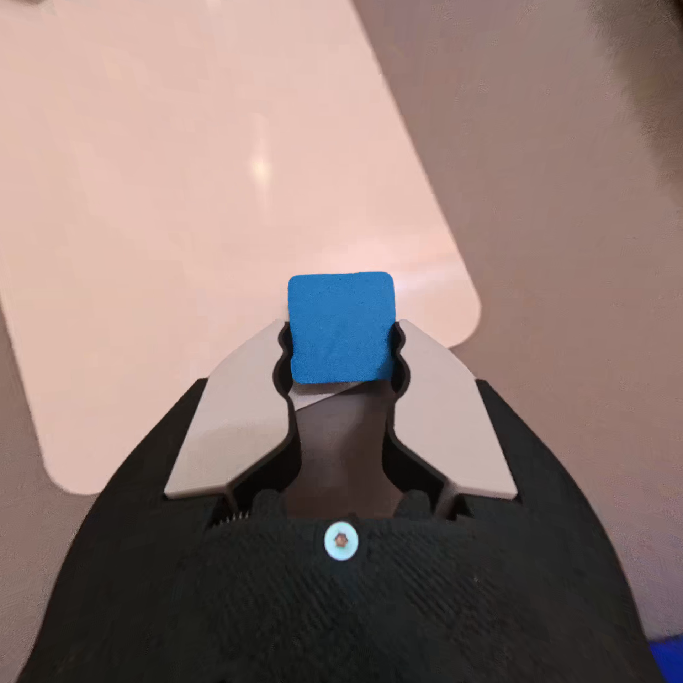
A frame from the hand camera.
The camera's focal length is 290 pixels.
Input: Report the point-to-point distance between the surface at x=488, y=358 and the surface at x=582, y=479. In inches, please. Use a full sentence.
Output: The distance separating the surface at x=488, y=358 and the surface at x=582, y=479 is roughly 3.1 inches.
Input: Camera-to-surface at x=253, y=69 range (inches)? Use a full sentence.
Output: The camera sees the surface at x=253, y=69 at a depth of 6.6 inches.
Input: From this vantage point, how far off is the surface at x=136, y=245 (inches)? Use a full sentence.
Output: The surface at x=136, y=245 sits 6.0 inches from the camera.
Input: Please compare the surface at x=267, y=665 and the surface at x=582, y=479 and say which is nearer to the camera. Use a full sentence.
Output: Comparing how far the surface at x=267, y=665 and the surface at x=582, y=479 are from the camera, the nearer is the surface at x=267, y=665.
